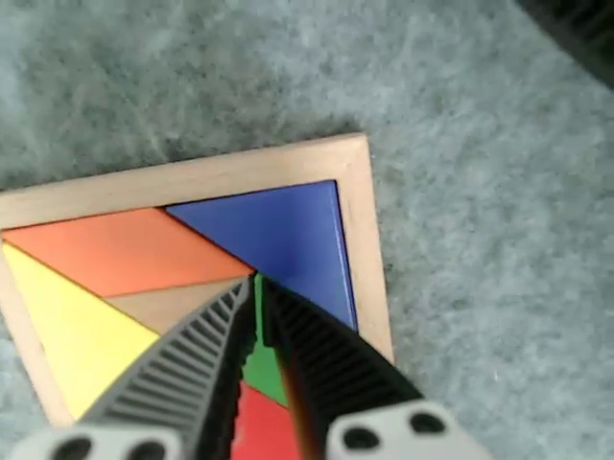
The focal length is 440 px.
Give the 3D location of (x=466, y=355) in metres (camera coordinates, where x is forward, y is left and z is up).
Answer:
(0.141, -0.055, -0.041)

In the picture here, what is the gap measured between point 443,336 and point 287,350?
0.06 meters

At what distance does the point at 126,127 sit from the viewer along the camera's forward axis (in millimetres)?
111

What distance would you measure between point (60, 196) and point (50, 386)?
0.07 m

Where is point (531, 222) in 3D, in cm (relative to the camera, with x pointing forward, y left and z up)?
(12.0, -6.4, 0.1)

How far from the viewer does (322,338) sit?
0.10m

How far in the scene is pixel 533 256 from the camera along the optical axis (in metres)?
0.12

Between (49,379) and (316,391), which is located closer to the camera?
(316,391)

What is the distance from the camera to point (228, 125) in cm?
11.0

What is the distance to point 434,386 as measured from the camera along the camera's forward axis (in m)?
0.15

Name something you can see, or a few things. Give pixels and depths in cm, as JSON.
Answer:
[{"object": "square wooden tray", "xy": [366, 220], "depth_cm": 11.8}]

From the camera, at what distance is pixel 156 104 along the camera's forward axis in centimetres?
10.9

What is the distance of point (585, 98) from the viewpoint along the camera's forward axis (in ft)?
0.34

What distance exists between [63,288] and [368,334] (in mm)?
93

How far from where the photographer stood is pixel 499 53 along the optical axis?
101mm

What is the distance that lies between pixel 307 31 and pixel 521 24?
0.158 feet

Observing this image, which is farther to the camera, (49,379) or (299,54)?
(49,379)
